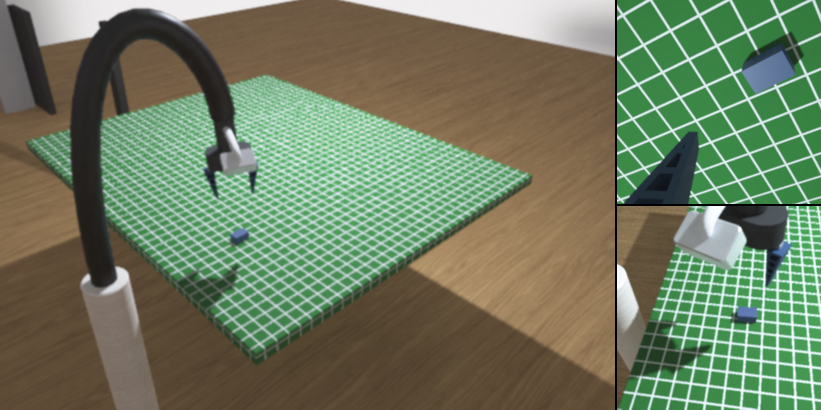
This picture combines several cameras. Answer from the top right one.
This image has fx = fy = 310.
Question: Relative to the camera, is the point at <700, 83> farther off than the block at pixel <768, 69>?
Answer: Yes

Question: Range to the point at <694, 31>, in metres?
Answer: 0.247 metres

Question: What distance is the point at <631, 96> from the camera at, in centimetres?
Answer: 28.8 centimetres

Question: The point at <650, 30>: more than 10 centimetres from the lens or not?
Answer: Yes

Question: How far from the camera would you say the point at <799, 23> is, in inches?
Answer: 9.1 inches

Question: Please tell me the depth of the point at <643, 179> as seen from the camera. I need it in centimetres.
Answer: 34.0 centimetres

